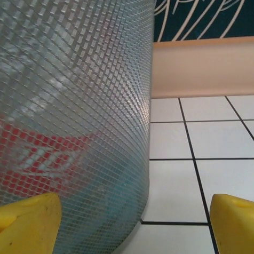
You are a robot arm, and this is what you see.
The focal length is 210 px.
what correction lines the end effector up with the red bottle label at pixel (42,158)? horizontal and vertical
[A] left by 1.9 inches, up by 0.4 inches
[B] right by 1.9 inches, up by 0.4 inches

A

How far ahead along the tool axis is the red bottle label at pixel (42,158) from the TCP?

0.8 inches

